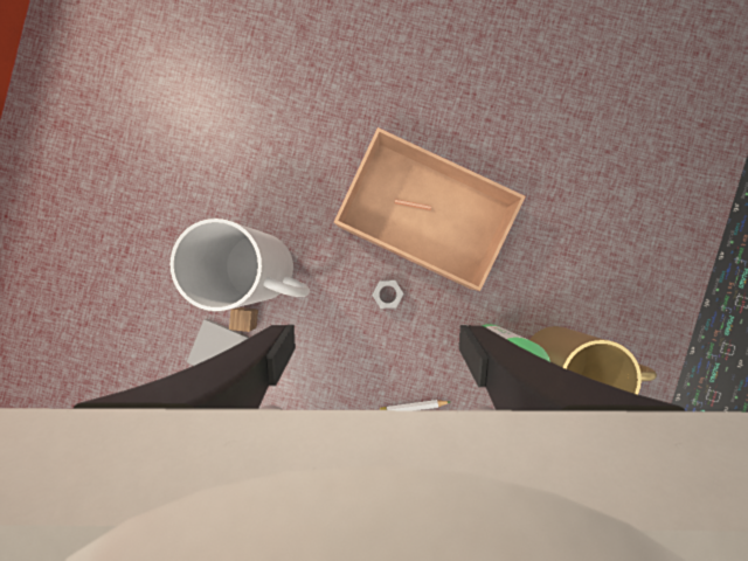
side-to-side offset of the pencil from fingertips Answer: 1.9 inches right.
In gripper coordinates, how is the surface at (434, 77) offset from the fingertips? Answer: 2.7 inches right, 7.2 inches up, 13.7 inches forward.
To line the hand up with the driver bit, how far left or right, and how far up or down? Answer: 1.7 inches right, 1.4 inches up.
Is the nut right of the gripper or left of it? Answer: Right.
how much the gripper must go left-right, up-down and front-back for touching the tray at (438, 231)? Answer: 2.9 inches right, 0.1 inches up, 11.9 inches forward.
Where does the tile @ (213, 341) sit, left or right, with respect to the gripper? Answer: Left.
